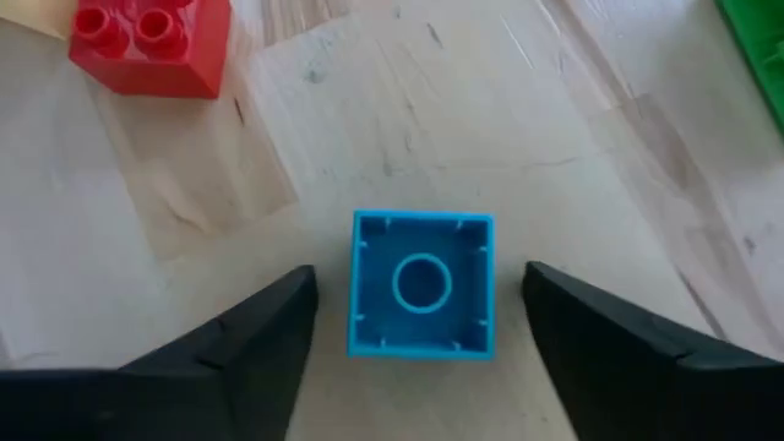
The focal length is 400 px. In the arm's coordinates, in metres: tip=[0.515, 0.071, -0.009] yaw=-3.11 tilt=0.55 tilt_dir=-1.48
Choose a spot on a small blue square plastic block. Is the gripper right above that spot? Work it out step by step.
Small blue square plastic block: at (422, 284)
Spot straight below the gripper: (429, 287)
Gap right in the image ≈ -0.002 m
Gap up in the image ≈ 0.001 m
Image right, in the arm's axes = (cos(yaw), sin(yaw)) = (cos(-3.11), sin(-3.11)) = (-1.000, -0.032)
Image up, in the arm's axes = (-sin(yaw), cos(yaw)) = (0.032, -1.000)
Move = gap right · image right + gap up · image up = -0.002 · (-1.000, -0.032) + 0.001 · (0.032, -1.000) = (0.002, -0.001) m
Goal = tip + move = (0.515, 0.071) + (0.002, -0.001) = (0.517, 0.070) m
Distance to move = √(0.002² + (-0.001)²) = 0.002 m
Lined up (within 0.02 m)? 0.002 < 0.02, so yes
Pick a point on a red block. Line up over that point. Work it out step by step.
Red block: at (150, 45)
Spot straight below the gripper: (429, 287)
Gap right in the image ≈ -0.069 m
Gap up in the image ≈ 0.059 m
Image right, in the arm's axes = (cos(yaw), sin(yaw)) = (cos(-3.11), sin(-3.11)) = (-1.000, -0.032)
Image up, in the arm's axes = (-sin(yaw), cos(yaw)) = (0.032, -1.000)
Move = gap right · image right + gap up · image up = -0.069 · (-1.000, -0.032) + 0.059 · (0.032, -1.000) = (0.071, -0.057) m
Goal = tip + move = (0.515, 0.071) + (0.071, -0.057) = (0.586, 0.014) m
Distance to move = √(0.071² + (-0.057)²) = 0.091 m
Lined up before moving (within 0.02 m)? 0.091 ≥ 0.02, so no
